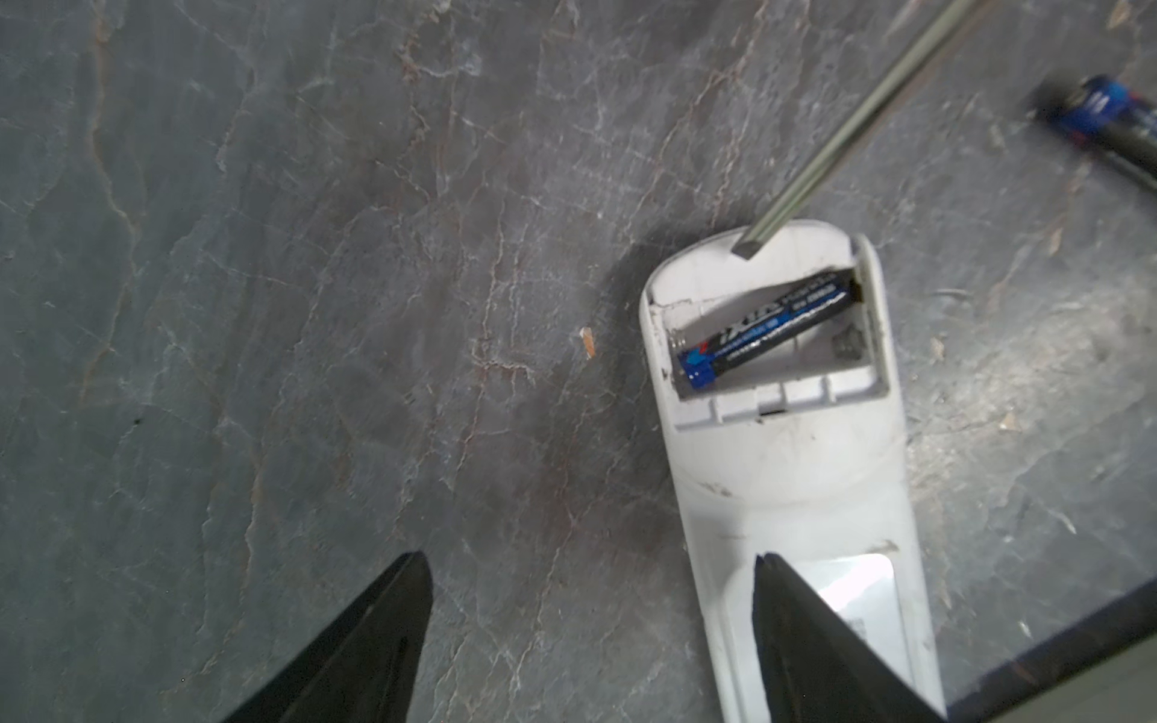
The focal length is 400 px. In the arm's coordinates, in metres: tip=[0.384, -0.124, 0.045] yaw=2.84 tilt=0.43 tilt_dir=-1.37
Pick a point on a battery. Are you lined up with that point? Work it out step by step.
Battery: pixel (825, 292)
Going straight down, the gripper lands at: (606, 509)
Gap right in the image ≈ 0.056 m
Gap up in the image ≈ 0.063 m
Image right, in the arm's axes = (cos(yaw), sin(yaw)) = (cos(2.84), sin(2.84)) = (-0.955, 0.297)
Image up, in the arm's axes = (-sin(yaw), cos(yaw)) = (-0.297, -0.955)
Move = gap right × image right + gap up × image up = 0.056 × (-0.955, 0.297) + 0.063 × (-0.297, -0.955) = (-0.072, -0.044) m
Goal = tip + move = (0.384, -0.124) + (-0.072, -0.044) = (0.312, -0.168) m
Distance to move = √((-0.072)² + (-0.044)²) = 0.084 m
Lined up (within 0.02 m)? 0.084 ≥ 0.02, so no
